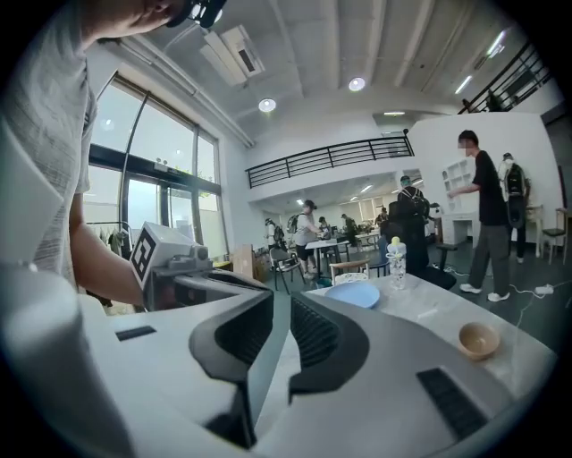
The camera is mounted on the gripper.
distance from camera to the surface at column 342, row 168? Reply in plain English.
The surface at column 342, row 168 is at a depth of 3.89 m.

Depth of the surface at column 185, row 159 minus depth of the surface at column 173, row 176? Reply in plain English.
The range offset of the surface at column 185, row 159 beyond the surface at column 173, row 176 is 0.39 m.

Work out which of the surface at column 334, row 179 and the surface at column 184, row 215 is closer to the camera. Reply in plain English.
In the comparison between the surface at column 334, row 179 and the surface at column 184, row 215, the closer to the camera is the surface at column 184, row 215.

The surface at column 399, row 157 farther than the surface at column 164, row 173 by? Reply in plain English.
Behind the surface at column 164, row 173, at a greater camera distance, sits the surface at column 399, row 157, by 1.43 m.

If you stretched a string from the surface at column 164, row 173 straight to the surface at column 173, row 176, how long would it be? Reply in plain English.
The straight-line distance between the surface at column 164, row 173 and the surface at column 173, row 176 is 0.23 m.

